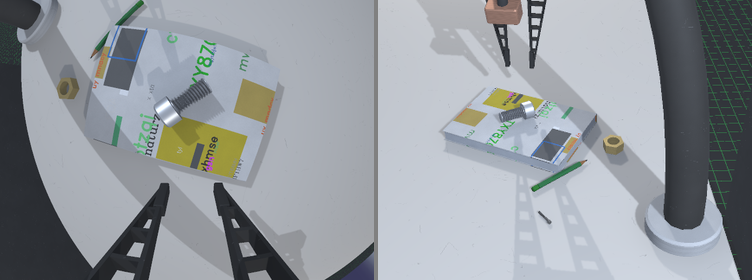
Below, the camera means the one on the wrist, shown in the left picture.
Getting the TCP in line with the nut @ (64, 87) takes 6.2 in left and 3.3 in up.
The axial distance from the jaws to the bolt @ (174, 108) is 1.5 in.
In end-effector coordinates, the vertical delta from the gripper's pointing axis to the pencil @ (119, 23) is 6.0 in up.
The lateral and vertical move bringing the gripper in line with the bolt @ (174, 108) is 0.6 in left and 2.0 in up.
The fingertips would draw level with the nut @ (64, 87) after a forward move of 2.7 in.
Horizontally, the pencil @ (119, 23) is offset from the gripper to the left.
